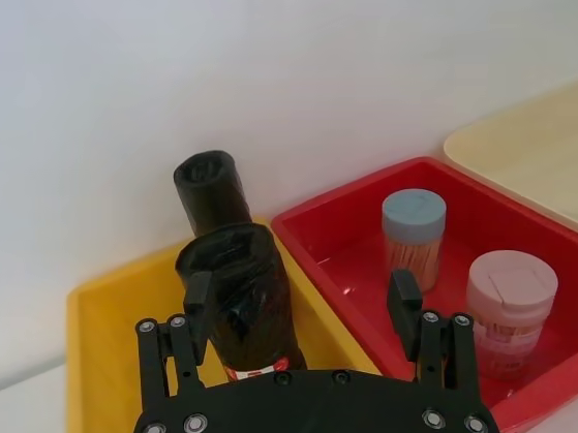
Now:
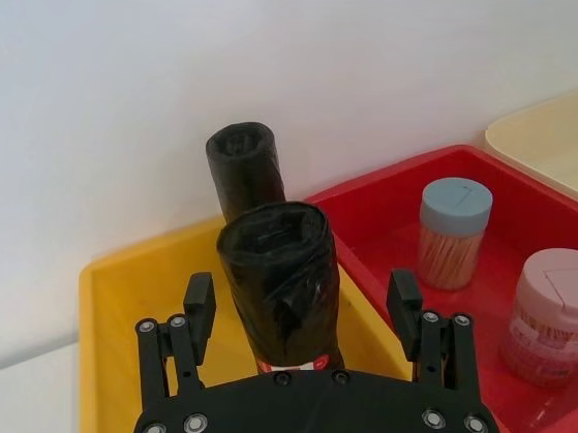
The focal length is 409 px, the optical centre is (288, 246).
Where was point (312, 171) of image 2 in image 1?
[281, 189]
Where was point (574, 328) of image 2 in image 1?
[515, 322]
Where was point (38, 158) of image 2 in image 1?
[22, 193]
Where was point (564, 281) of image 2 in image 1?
[504, 280]
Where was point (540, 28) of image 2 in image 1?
[486, 47]
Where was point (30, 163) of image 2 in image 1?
[15, 198]
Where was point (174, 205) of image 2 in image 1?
[152, 228]
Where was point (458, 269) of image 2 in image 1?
[421, 274]
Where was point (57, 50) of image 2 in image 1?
[35, 96]
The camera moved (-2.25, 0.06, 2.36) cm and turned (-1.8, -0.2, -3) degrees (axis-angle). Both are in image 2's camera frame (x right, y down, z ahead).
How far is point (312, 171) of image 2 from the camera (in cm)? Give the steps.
In image 1: (281, 189)
Lens distortion: small
Corrected for the turn = (281, 189) rotated by (1.8, 0.2, 3) degrees = (286, 176)
Parallax in x = 286 - 312 = -26 px
Pixels from centre = 286 - 288 = -2 px
Depth = (focal length * move right - pixels from centre * move ahead) / parallax = (409 * (-2.25) - (-2) * 2.36) / (-26) = (-920.25 - (-4.72)) / (-26) = -915.53 / (-26) = 35.2 cm
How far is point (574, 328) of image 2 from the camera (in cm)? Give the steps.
In image 1: (515, 322)
Lens distortion: small
Corrected for the turn = (515, 322) rotated by (1.8, 0.2, 3) degrees = (512, 321)
Parallax in x = 512 - 574 = -62 px
Pixels from centre = 512 - 288 = 224 px
Depth = (focal length * move right - pixels from centre * move ahead) / parallax = (409 * (-2.25) - 224 * 2.36) / (-62) = (-920.25 - 528.64) / (-62) = -1448.89 / (-62) = 23.4 cm
